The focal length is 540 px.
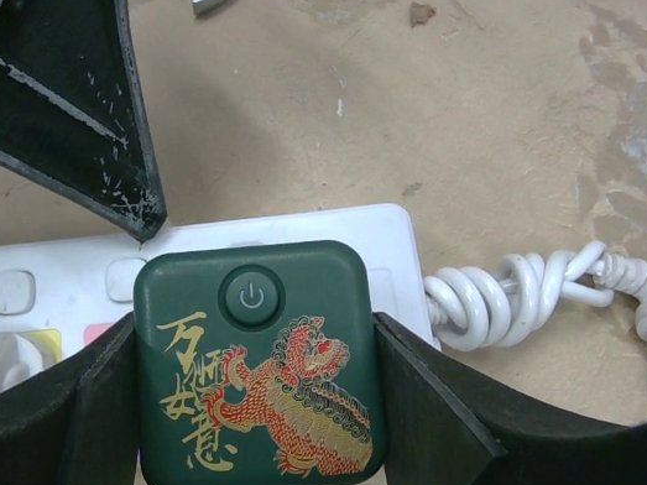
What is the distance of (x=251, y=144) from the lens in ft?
0.810

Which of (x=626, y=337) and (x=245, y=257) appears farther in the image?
(x=626, y=337)

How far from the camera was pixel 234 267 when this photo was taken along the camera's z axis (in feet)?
0.404

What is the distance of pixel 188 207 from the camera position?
23.3 cm

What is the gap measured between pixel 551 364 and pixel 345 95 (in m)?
0.147

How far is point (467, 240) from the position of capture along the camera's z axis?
23.8cm

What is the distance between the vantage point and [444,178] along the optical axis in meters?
0.248

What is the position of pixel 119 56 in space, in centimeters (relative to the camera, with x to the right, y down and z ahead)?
(-5.9, -5.4, 14.8)

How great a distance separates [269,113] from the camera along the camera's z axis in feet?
0.832

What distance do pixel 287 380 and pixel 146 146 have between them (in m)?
0.089

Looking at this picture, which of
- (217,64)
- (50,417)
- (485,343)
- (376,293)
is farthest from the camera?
(217,64)

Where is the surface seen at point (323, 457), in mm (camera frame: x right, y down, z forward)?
(0, 47, 119)

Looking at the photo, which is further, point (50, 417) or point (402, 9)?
point (402, 9)

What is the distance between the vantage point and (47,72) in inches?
5.56

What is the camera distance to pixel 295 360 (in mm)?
121

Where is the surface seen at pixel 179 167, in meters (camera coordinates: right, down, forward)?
(-0.066, -0.034, 0.240)

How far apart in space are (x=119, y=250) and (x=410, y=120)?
0.485 ft

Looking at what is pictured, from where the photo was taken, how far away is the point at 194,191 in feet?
0.774

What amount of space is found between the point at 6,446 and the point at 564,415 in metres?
0.076

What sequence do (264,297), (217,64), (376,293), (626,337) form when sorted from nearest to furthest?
(264,297) < (376,293) < (626,337) < (217,64)

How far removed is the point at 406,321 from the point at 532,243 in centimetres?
8.9

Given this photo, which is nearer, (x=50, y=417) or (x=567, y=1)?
(x=50, y=417)
